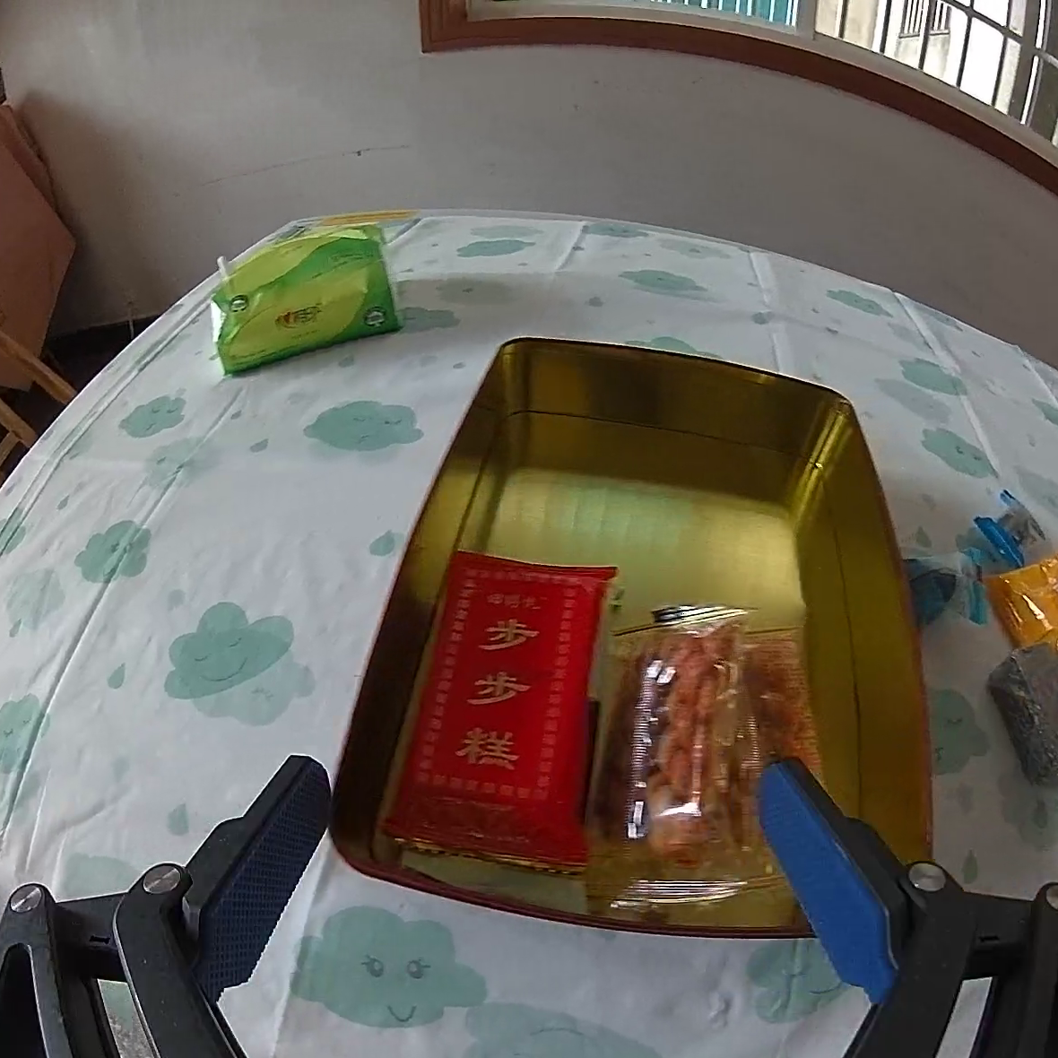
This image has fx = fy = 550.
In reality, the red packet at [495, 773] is 5 centimeters wide.
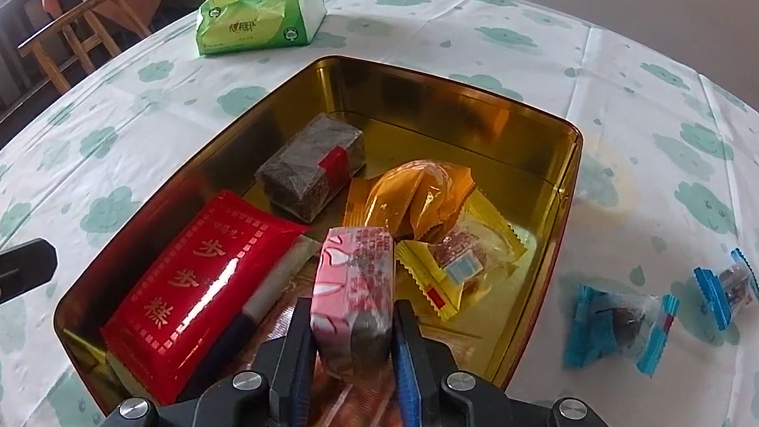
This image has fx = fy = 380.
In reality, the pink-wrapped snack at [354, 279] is 2 centimeters wide.
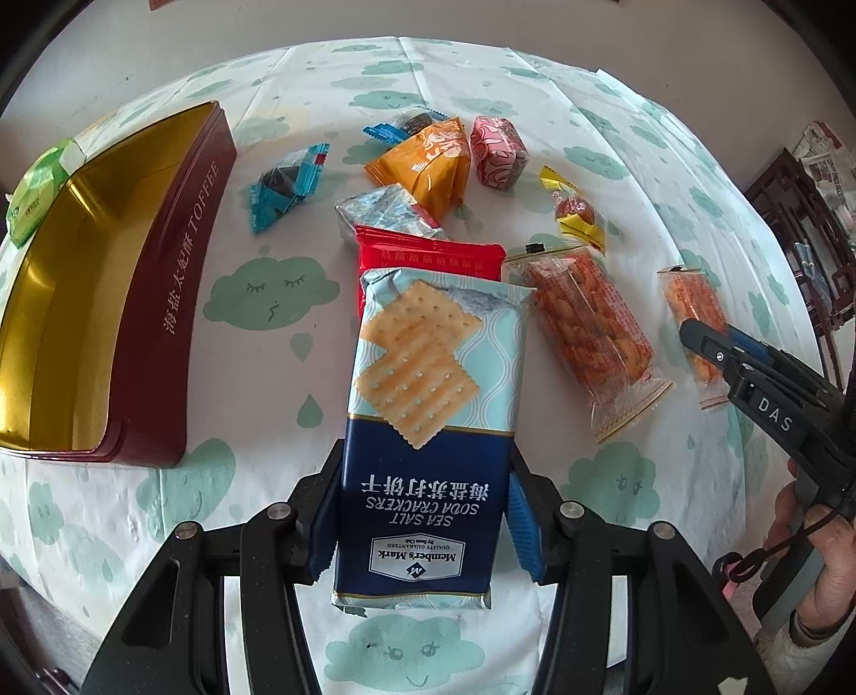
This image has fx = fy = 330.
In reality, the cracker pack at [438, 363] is 5 centimeters wide.
